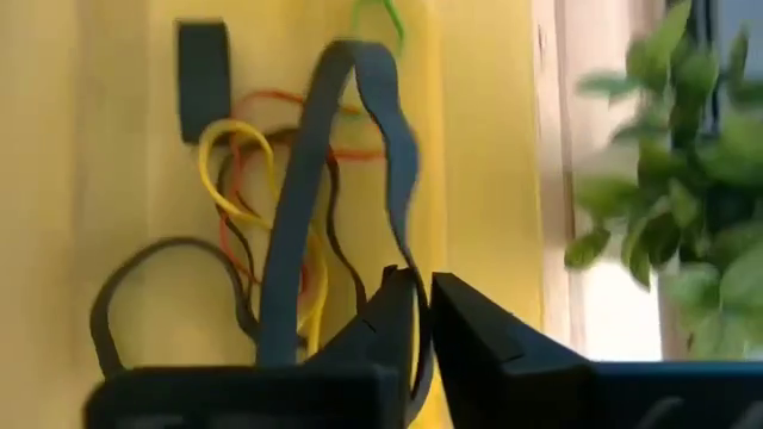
the depth at the translucent yellow bin @ (104, 191), in centimeters?
Answer: Approx. 15.9 cm
Along the tool's up/down axis, how far is the translucent yellow bin @ (104, 191) from the gripper's pointing line, in centimeters?
Answer: Up: 0.9 cm
On which side, left or right, of the fingers is the translucent yellow bin @ (104, 191)?
Answer: Left
